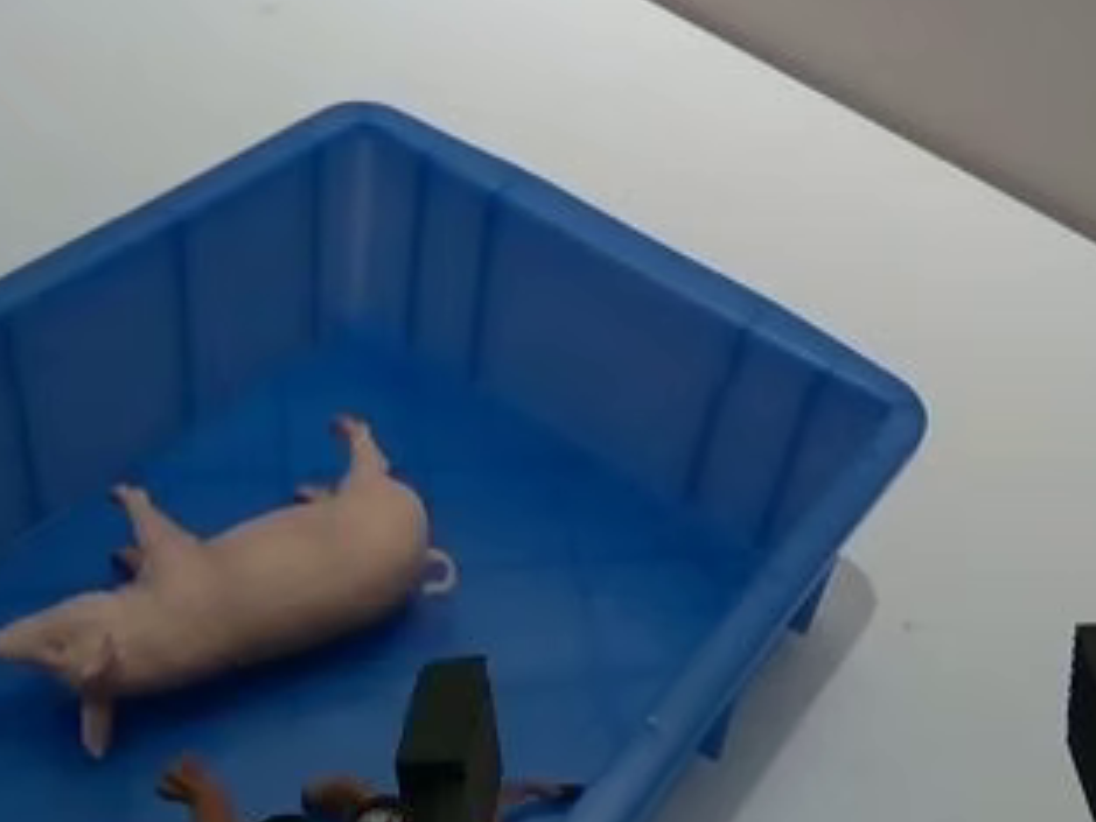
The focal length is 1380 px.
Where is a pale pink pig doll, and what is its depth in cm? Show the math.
Pixel: (309, 571)
Endpoints: (27, 662), (399, 483)
Apparent span = √((399 − 27)² + (662 − 483)²) = 413 px
Physical span ≈ 8.4 cm
Depth = focal length × physical span ÷ apparent span = 1380 × 8.4 ÷ 413 = 28.1 cm
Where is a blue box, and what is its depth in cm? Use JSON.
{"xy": [646, 452], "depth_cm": 37.2}
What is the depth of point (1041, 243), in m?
0.516
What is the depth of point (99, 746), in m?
0.286
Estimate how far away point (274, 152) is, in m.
0.344
